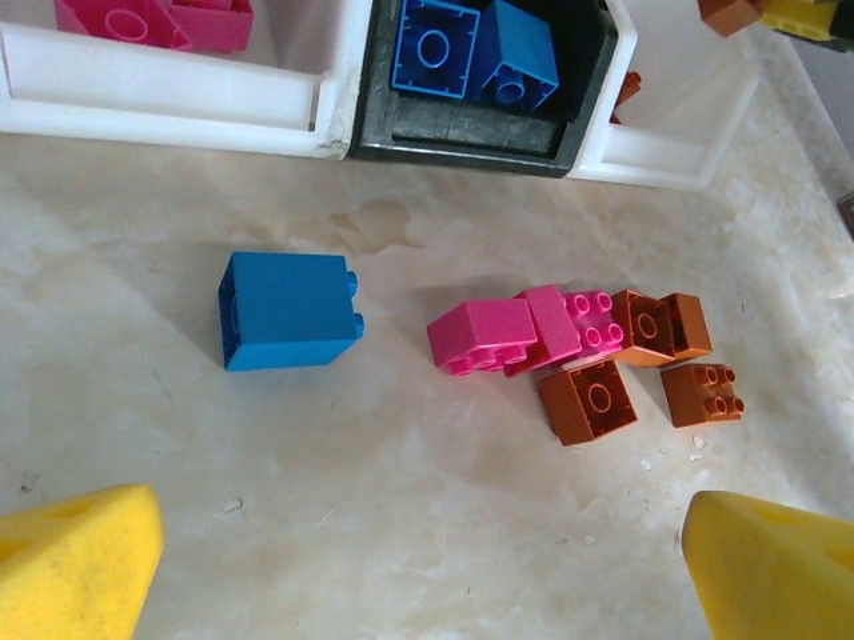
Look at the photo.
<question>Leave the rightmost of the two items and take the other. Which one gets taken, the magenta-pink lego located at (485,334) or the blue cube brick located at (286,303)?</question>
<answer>The blue cube brick.</answer>
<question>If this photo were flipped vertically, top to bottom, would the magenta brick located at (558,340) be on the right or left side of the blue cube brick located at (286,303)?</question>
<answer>Right.</answer>
